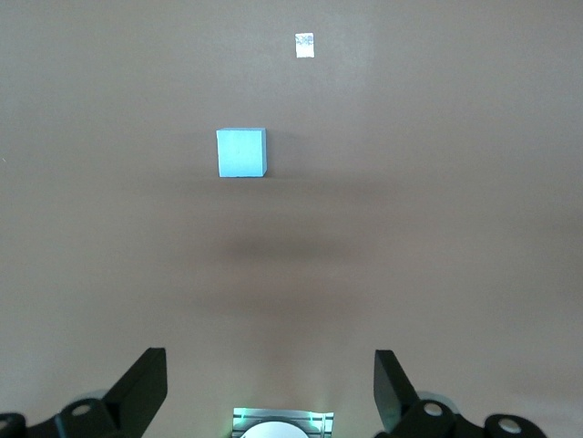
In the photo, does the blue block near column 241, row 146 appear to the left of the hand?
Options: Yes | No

Yes

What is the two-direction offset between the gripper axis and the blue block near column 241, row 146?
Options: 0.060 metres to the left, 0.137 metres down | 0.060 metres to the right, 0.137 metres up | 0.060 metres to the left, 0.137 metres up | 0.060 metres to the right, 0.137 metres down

0.060 metres to the left, 0.137 metres up

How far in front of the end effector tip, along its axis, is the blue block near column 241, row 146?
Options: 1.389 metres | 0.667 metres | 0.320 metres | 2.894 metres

0.320 metres

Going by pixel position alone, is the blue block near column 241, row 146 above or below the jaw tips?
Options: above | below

above

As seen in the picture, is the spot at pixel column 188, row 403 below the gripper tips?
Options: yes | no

yes

